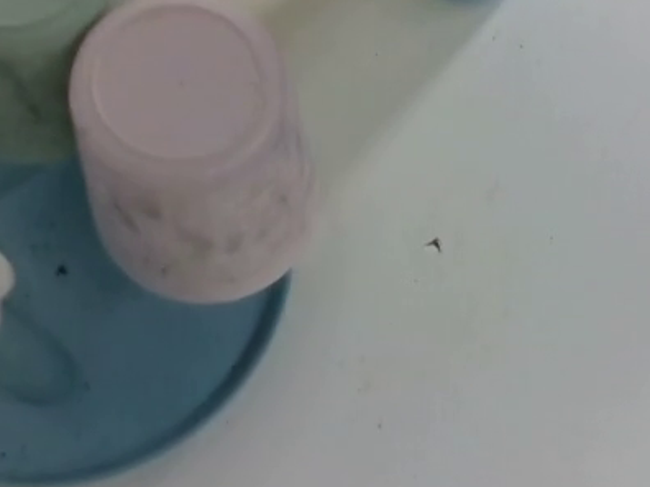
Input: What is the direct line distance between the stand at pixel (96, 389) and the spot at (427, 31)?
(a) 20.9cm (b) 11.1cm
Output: (a)
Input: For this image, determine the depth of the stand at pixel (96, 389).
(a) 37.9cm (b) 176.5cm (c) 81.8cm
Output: (a)
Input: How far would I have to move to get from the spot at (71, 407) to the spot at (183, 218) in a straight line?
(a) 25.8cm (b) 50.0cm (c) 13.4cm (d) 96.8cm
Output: (c)
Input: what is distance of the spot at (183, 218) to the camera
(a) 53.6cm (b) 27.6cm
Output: (b)
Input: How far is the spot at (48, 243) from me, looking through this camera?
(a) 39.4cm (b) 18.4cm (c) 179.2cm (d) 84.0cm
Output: (a)
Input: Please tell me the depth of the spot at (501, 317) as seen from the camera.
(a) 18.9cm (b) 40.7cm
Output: (b)
